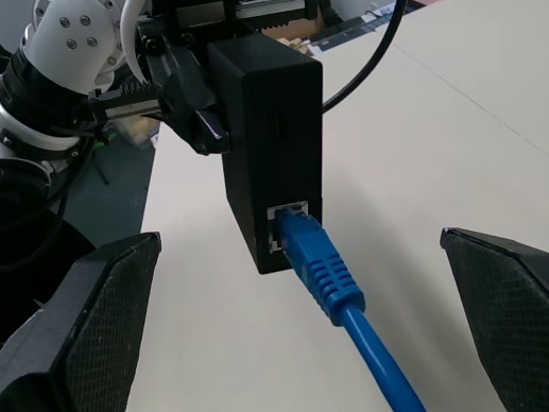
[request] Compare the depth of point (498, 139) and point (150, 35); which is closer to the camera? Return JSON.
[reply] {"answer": "point (150, 35)"}
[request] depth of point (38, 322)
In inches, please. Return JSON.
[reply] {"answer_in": 2.4}
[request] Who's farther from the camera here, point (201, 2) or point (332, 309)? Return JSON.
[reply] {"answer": "point (201, 2)"}
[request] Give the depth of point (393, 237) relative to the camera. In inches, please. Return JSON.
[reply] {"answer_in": 12.8}
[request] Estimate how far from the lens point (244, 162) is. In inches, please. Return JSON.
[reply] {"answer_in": 4.9}
